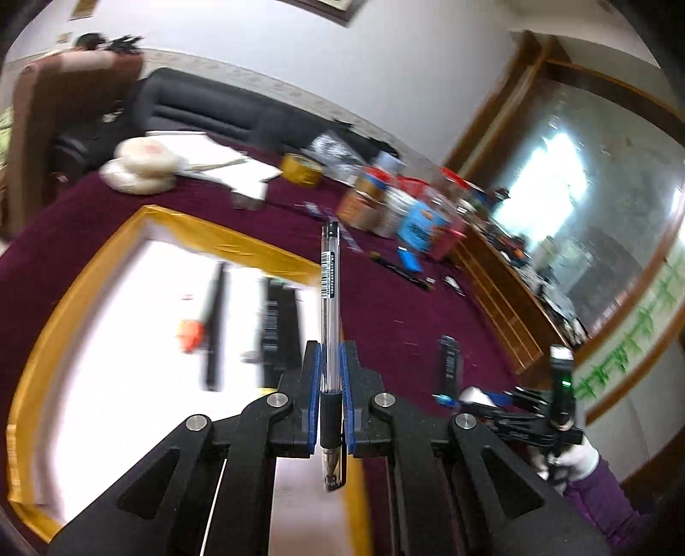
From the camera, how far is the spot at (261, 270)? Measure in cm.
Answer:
Close to 30.3 cm.
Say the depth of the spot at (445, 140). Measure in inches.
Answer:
It's roughly 67.2 in from the lens.
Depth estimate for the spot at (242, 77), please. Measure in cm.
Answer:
The camera is 123.4 cm from the spot at (242, 77).
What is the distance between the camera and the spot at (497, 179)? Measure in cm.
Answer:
Somewhere near 138.6 cm.
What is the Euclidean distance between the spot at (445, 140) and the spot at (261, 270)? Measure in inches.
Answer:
That's roughly 80.3 in.
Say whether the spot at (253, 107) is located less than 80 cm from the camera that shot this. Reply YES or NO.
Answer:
NO
